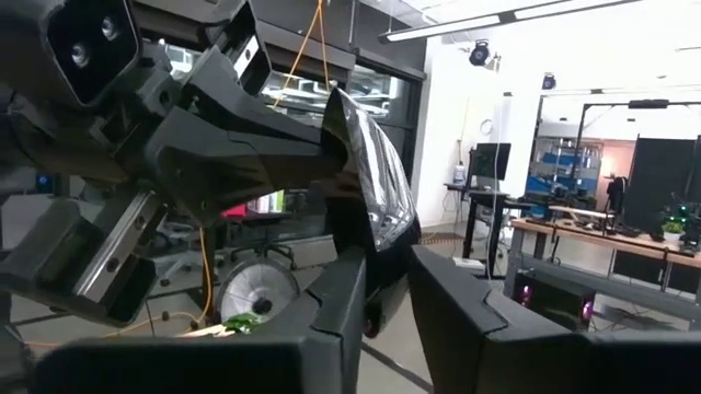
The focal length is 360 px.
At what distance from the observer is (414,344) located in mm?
2443

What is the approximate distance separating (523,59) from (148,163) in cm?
578.6

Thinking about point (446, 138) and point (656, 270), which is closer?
point (656, 270)

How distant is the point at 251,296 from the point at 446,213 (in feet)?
13.305

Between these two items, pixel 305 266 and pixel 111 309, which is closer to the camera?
pixel 111 309

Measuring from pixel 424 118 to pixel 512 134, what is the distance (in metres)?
1.288

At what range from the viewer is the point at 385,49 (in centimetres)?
472.8

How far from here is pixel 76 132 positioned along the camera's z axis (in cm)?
15.5

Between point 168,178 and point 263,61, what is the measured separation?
0.411 ft

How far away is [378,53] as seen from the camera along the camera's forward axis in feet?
15.302

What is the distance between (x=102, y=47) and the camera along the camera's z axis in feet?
0.477

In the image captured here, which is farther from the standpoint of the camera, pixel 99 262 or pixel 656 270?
pixel 656 270

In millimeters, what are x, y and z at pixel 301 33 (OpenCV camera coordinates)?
(-599, -1748, 3792)

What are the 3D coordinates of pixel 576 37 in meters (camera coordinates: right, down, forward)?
(2.941, -2.134, 4.729)

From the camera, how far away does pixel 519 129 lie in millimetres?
5128

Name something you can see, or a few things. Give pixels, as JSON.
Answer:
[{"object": "glossy black plate", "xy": [377, 186]}]

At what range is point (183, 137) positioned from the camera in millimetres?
151

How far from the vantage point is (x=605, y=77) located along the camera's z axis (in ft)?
15.380
